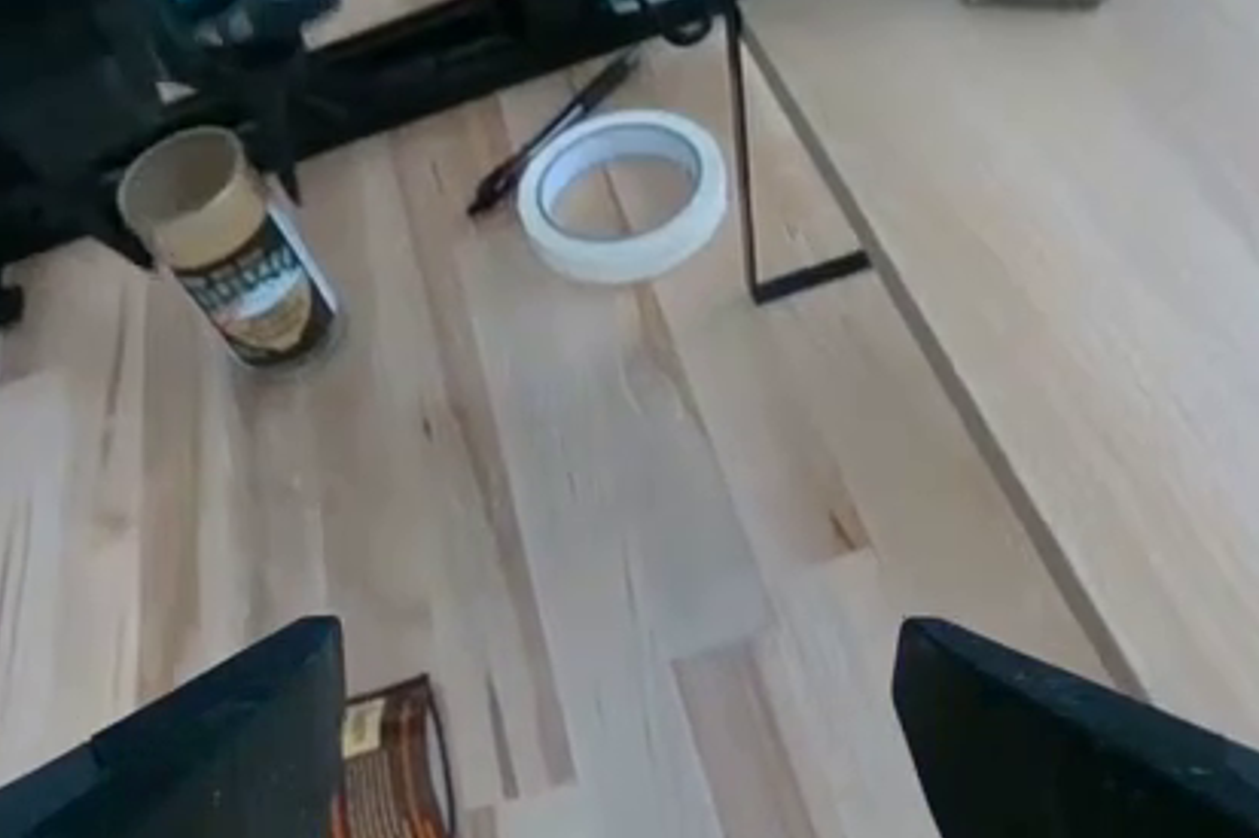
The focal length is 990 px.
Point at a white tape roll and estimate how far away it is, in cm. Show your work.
Position in the image: (659, 135)
Endpoints: (524, 230), (724, 163)
Apparent span = √((724 − 524)² + (230 − 163)²) = 211 px
True span ≈ 10.1 cm
Distance = focal length × true span ÷ apparent span = 990 × 10.1 ÷ 211 = 47.4 cm
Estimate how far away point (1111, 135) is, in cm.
26.6
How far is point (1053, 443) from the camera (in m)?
0.226
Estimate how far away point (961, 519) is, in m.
0.375
